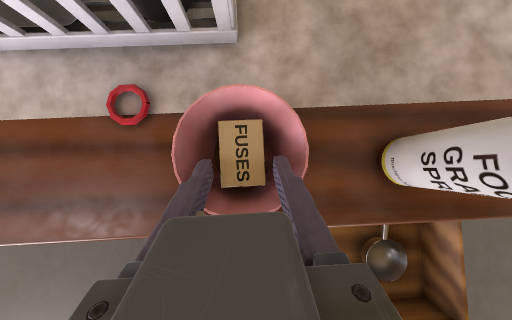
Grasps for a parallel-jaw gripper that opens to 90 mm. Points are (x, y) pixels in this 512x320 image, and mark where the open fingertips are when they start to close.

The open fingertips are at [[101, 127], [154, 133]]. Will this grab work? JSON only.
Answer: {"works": false, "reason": "slips"}

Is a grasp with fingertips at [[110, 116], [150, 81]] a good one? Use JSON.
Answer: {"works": false, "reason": "slips"}

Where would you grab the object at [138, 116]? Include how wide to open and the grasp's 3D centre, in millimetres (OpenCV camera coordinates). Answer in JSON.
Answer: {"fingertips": [[102, 105], [157, 106]], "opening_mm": 58, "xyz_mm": [-135, -58, 215]}

